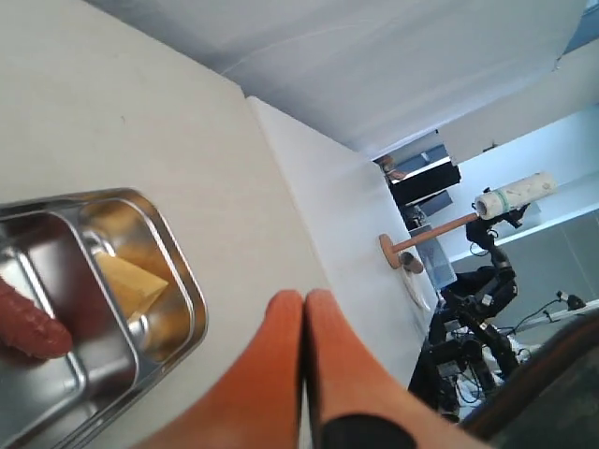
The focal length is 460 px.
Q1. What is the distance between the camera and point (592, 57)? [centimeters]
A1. 449.9 centimeters

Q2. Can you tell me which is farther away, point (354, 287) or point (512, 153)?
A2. point (512, 153)

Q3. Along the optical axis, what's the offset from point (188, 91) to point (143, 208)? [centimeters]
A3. -35.8 centimeters

